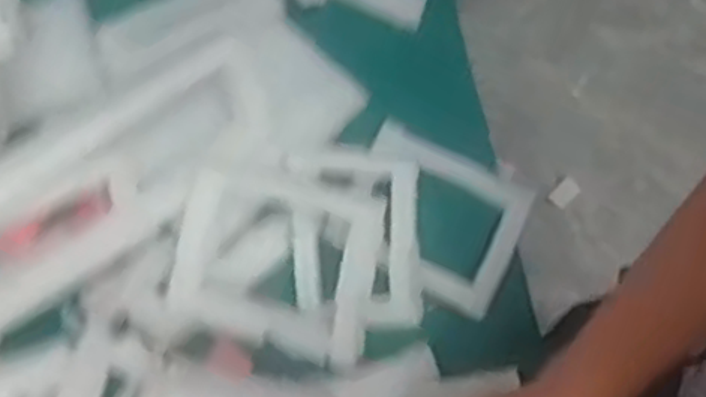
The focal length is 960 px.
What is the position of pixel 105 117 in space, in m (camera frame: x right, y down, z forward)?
(-0.174, -0.057, 0.670)

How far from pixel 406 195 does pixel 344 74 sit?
111 mm

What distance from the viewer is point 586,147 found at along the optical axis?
5.003 ft

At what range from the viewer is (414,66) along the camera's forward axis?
0.731m

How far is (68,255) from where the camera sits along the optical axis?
65.6 centimetres

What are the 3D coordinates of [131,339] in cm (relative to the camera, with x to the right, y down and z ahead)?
(-14.7, 9.2, 64.1)

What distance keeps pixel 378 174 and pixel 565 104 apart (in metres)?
0.938

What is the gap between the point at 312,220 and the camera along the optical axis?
66.1 centimetres

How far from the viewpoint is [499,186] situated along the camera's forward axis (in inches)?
27.69

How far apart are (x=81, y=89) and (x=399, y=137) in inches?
9.33

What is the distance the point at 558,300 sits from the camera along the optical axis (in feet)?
4.972

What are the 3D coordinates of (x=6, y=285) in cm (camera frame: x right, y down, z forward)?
(-22.8, 5.6, 63.4)

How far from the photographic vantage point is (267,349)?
65.3 centimetres

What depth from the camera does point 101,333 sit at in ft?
2.077

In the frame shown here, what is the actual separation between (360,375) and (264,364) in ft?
0.212

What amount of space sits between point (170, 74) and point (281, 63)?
0.261 ft

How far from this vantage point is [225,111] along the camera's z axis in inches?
26.33
